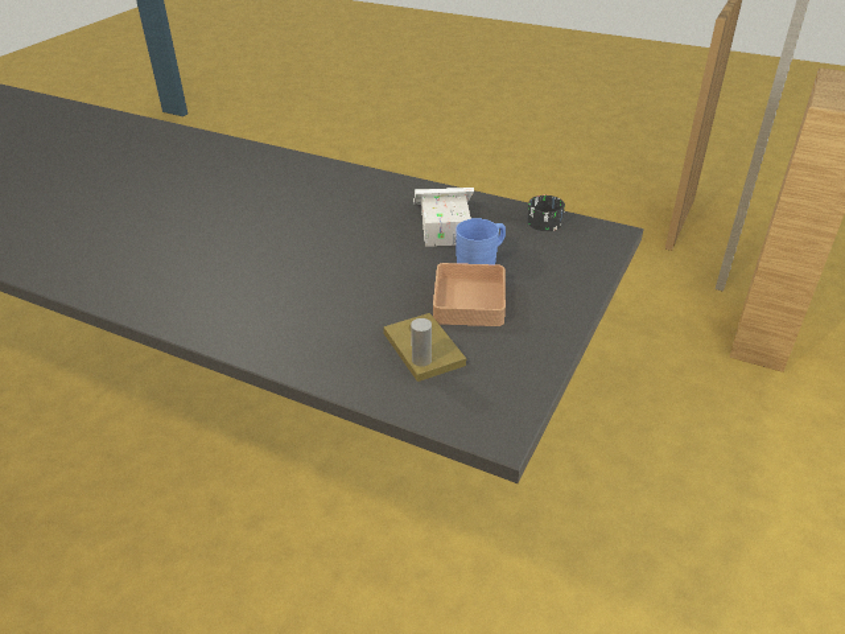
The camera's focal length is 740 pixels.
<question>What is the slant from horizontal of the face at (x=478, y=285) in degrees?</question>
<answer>1 degree</answer>
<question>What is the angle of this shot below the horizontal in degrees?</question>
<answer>38 degrees</answer>
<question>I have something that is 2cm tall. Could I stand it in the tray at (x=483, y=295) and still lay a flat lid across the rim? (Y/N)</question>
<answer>Y</answer>
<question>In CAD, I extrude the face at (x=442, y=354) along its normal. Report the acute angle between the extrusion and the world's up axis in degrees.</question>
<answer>0 degrees</answer>
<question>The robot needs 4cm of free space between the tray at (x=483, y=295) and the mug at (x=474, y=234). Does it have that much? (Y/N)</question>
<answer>N</answer>
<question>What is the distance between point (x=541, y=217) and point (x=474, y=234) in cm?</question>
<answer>15cm</answer>
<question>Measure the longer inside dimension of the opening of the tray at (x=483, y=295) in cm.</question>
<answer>13cm</answer>
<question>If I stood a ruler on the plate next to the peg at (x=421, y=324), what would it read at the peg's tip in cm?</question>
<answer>7cm</answer>
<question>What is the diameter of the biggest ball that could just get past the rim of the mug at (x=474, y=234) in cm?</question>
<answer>7cm</answer>
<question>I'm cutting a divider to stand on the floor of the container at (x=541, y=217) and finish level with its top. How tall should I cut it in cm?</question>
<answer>3cm</answer>
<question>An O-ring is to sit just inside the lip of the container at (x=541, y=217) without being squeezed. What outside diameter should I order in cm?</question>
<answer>6cm</answer>
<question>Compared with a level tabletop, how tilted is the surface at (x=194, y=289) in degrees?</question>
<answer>0 degrees</answer>
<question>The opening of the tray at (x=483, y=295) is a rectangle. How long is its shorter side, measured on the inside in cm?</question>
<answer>11cm</answer>
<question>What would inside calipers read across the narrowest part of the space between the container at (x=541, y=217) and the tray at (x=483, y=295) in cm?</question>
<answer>19cm</answer>
